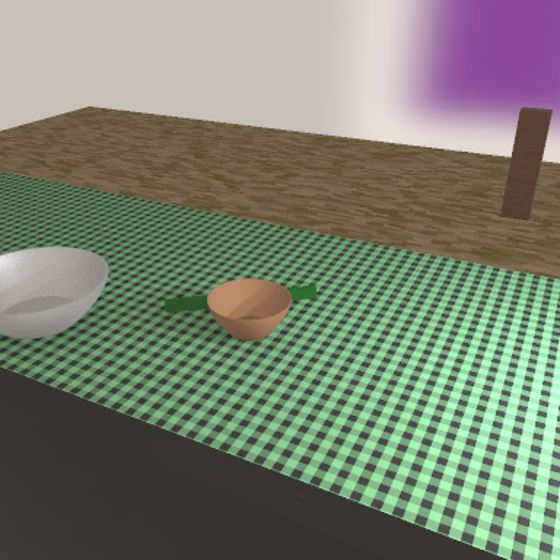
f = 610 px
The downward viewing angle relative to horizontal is 28°.
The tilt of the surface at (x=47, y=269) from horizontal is 54°.
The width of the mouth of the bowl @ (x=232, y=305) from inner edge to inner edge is 4.8 inches.
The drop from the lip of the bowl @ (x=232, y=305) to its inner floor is 2.0 inches.
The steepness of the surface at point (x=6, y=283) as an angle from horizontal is 51°.
